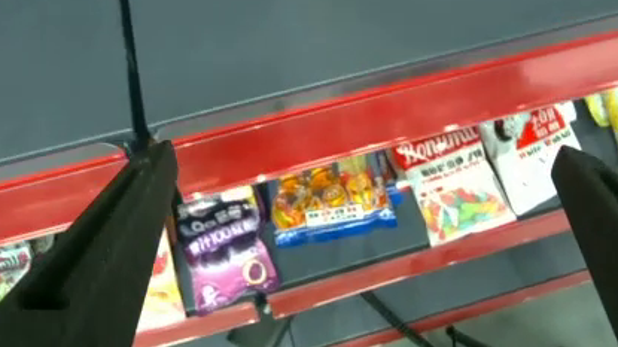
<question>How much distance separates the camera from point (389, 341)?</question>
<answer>about 39.4 inches</answer>
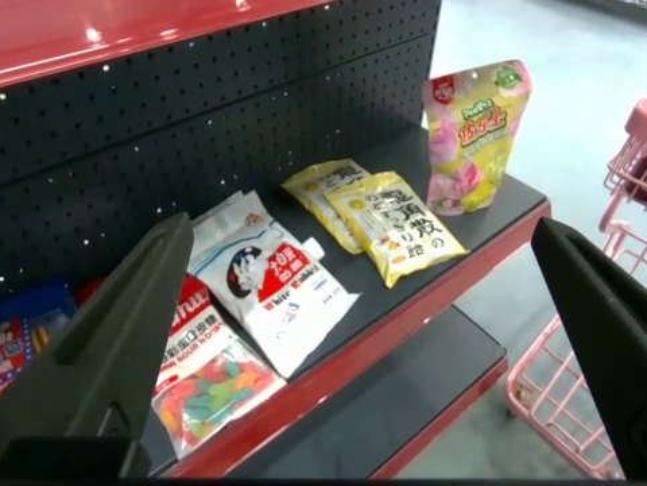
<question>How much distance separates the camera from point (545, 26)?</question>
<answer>about 108.0 inches</answer>
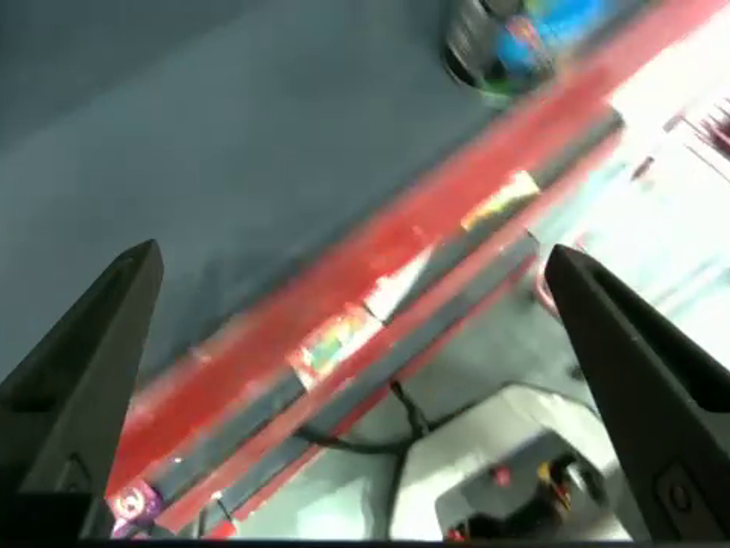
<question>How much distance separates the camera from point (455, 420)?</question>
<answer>about 43.1 inches</answer>
